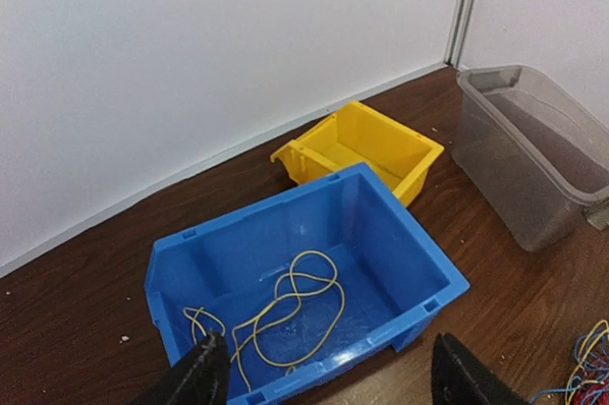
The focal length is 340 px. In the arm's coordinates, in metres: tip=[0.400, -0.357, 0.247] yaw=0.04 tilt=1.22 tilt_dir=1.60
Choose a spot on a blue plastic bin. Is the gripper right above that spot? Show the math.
Blue plastic bin: at (221, 266)
Going straight down, the gripper lands: below the image
Gap right in the image: about -0.098 m
Gap up in the image: about 0.128 m
Image right, in the arm's axes = (cos(yaw), sin(yaw)) = (cos(0.04), sin(0.04)) = (0.999, 0.040)
Image up, in the arm's axes = (-sin(yaw), cos(yaw)) = (-0.040, 0.999)
Move = gap right * image right + gap up * image up = -0.098 * (0.999, 0.040) + 0.128 * (-0.040, 0.999) = (-0.103, 0.124) m
Goal = tip + move = (0.400, -0.357) + (-0.103, 0.124) = (0.297, -0.233) m
Distance to move = sqrt((-0.103)^2 + 0.124^2) = 0.161 m
Lined up (within 0.02 m)? 0.161 >= 0.02, so no
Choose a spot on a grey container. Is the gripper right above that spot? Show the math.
Grey container: at (540, 159)
Going straight down, the gripper lands: below the image
Gap right in the image: about 0.218 m
Gap up in the image: about 0.201 m
Image right, in the arm's axes = (cos(yaw), sin(yaw)) = (cos(0.04), sin(0.04)) = (0.999, 0.040)
Image up, in the arm's axes = (-sin(yaw), cos(yaw)) = (-0.040, 0.999)
Move = gap right * image right + gap up * image up = 0.218 * (0.999, 0.040) + 0.201 * (-0.040, 0.999) = (0.210, 0.210) m
Goal = tip + move = (0.400, -0.357) + (0.210, 0.210) = (0.610, -0.147) m
Distance to move = sqrt(0.210^2 + 0.210^2) = 0.297 m
Lined up (within 0.02 m)? 0.297 >= 0.02, so no
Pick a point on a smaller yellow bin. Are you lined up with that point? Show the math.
Smaller yellow bin: at (356, 134)
Going straight down, the gripper lands: below the image
Gap right in the image: about 0.042 m
Gap up in the image: about 0.348 m
Image right, in the arm's axes = (cos(yaw), sin(yaw)) = (cos(0.04), sin(0.04)) = (0.999, 0.040)
Image up, in the arm's axes = (-sin(yaw), cos(yaw)) = (-0.040, 0.999)
Move = gap right * image right + gap up * image up = 0.042 * (0.999, 0.040) + 0.348 * (-0.040, 0.999) = (0.028, 0.349) m
Goal = tip + move = (0.400, -0.357) + (0.028, 0.349) = (0.428, -0.008) m
Distance to move = sqrt(0.028^2 + 0.349^2) = 0.350 m
Lined up (within 0.02 m)? 0.350 >= 0.02, so no
